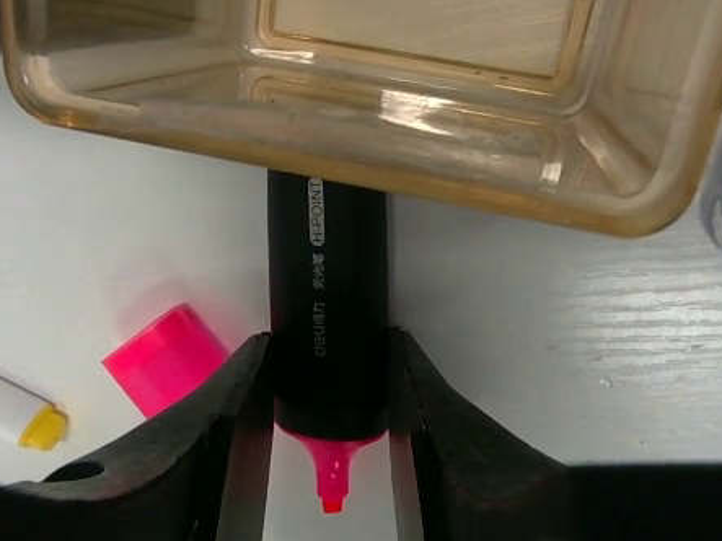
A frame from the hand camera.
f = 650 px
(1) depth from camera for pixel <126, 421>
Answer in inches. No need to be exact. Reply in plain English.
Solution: From the lens, pixel <126, 421> is about 7 inches away.
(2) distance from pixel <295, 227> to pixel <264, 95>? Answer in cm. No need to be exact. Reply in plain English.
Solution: Pixel <295, 227> and pixel <264, 95> sit about 3 centimetres from each other.
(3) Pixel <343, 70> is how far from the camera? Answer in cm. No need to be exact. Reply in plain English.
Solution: Pixel <343, 70> has a depth from the camera of 13 centimetres.
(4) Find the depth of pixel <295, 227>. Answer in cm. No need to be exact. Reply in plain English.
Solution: Pixel <295, 227> lies at roughly 13 centimetres from the camera.
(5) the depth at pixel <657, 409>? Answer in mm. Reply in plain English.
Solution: The camera sees pixel <657, 409> at a depth of 145 millimetres.
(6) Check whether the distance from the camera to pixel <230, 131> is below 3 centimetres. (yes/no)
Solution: no
